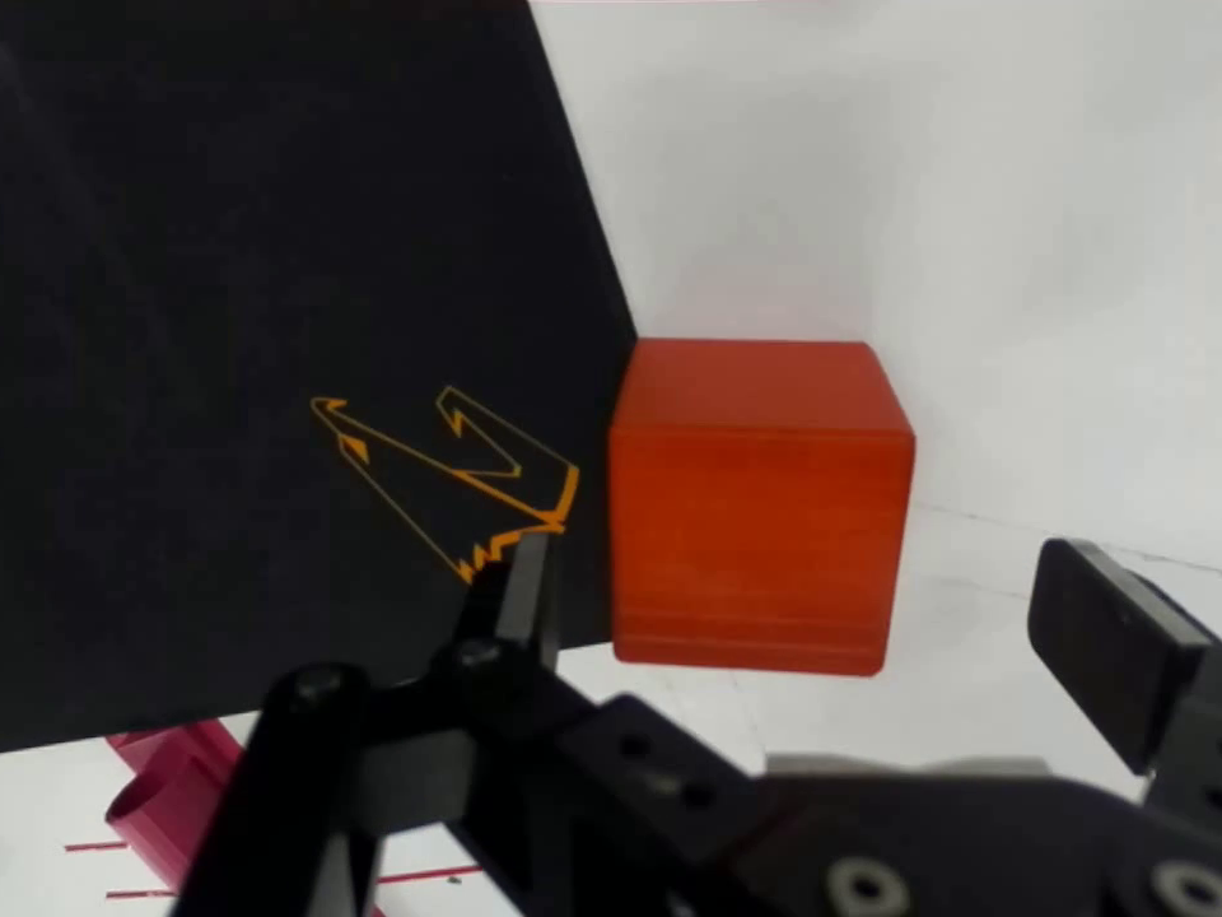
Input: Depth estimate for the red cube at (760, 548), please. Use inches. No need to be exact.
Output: Approximately 6 in.
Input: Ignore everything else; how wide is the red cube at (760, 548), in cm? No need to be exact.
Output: I'd say 5 cm.
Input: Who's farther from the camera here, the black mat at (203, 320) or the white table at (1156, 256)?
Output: The black mat is further away.
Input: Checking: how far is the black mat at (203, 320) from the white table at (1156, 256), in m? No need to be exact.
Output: ~0.21 m
